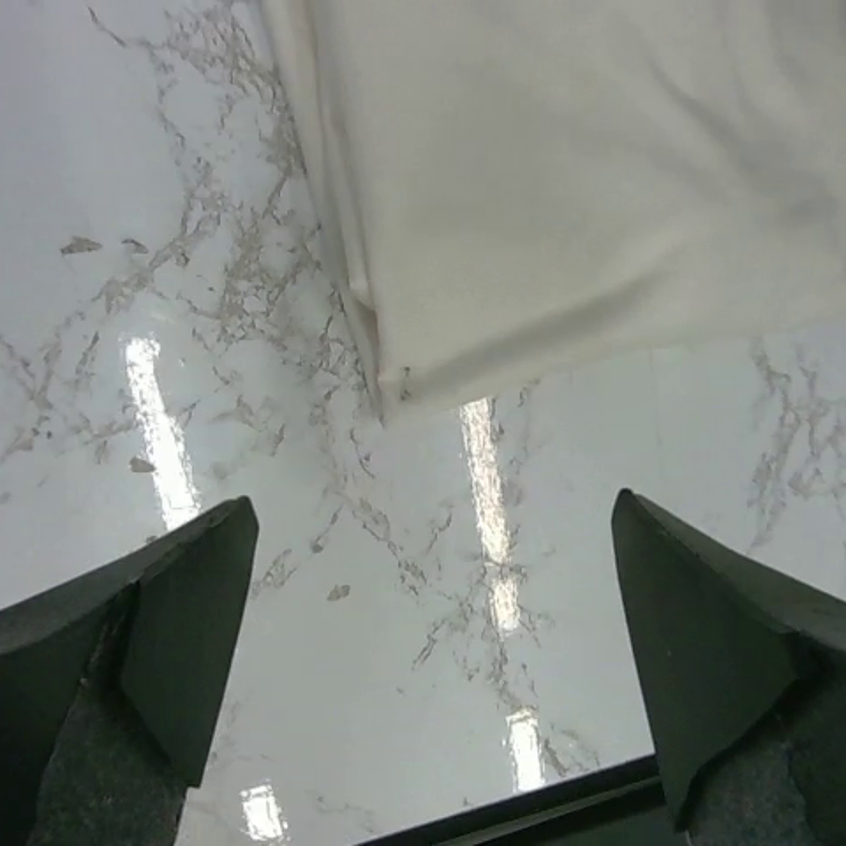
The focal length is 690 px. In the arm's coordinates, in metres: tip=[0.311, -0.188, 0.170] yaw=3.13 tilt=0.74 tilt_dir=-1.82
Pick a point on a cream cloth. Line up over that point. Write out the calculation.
Cream cloth: pixel (556, 184)
Where the gripper would land: (355, 410)
Offset right in the picture ~ 0.078 m
Offset up in the picture ~ 0.093 m
Picture right, in the arm's axes = (cos(yaw), sin(yaw)) = (cos(3.13), sin(3.13)) = (-1.000, 0.012)
Picture up, in the arm's axes = (-sin(yaw), cos(yaw)) = (-0.012, -1.000)
Move = offset right * picture right + offset up * picture up = 0.078 * (-1.000, 0.012) + 0.093 * (-0.012, -1.000) = (-0.079, -0.092) m
Goal = tip + move = (0.311, -0.188) + (-0.079, -0.092) = (0.232, -0.280) m
Distance to move = sqrt((-0.079)**2 + (-0.092)**2) = 0.121 m
Already lined up (within 0.02 m)? 0.121 >= 0.02, so no
